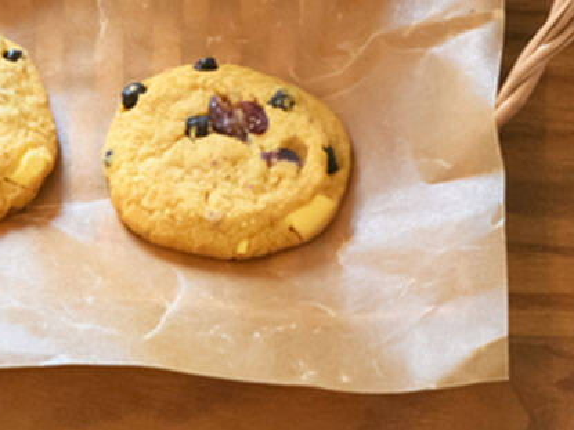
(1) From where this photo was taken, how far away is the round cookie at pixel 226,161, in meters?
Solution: approx. 0.716 meters
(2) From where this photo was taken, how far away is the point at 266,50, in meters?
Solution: approx. 0.753 meters
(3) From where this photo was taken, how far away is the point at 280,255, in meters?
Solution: approx. 0.713 meters
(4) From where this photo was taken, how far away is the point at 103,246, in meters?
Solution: approx. 0.717 meters
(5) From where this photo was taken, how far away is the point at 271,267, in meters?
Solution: approx. 0.711 meters
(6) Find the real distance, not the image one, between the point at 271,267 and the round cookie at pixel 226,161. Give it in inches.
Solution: approx. 1.3 inches
